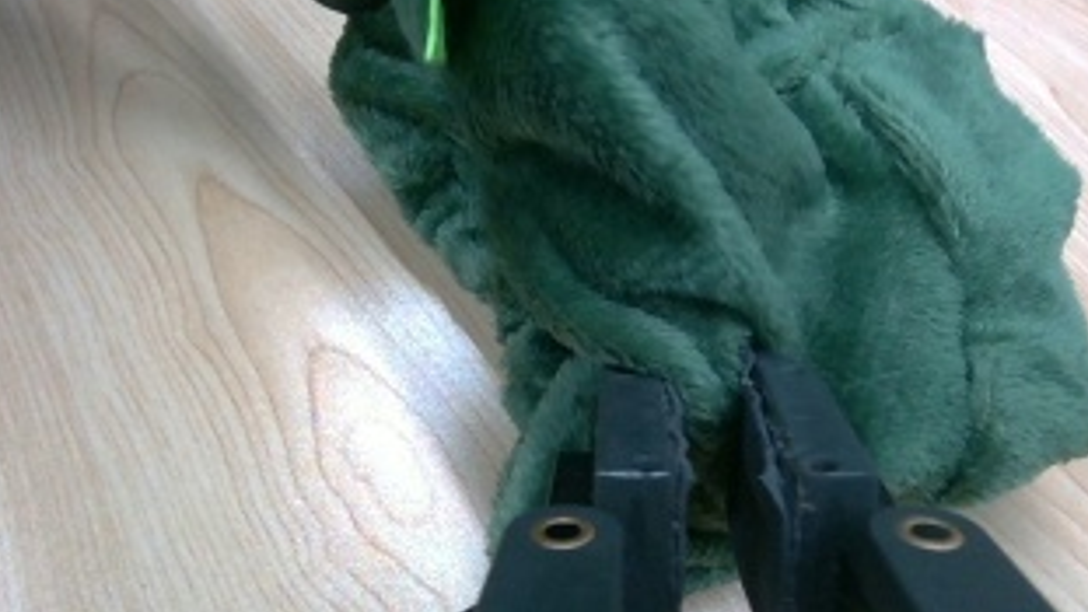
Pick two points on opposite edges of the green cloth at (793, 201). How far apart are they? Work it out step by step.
Actual size ~ 11.1 cm
Edge pixels: (468, 282), (1045, 140)
Size in the image = sqrt((1045 - 468)**2 + (282 - 140)**2) = 594 px
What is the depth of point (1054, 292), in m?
0.12
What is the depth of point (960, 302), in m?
0.13
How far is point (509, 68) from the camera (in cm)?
9.8
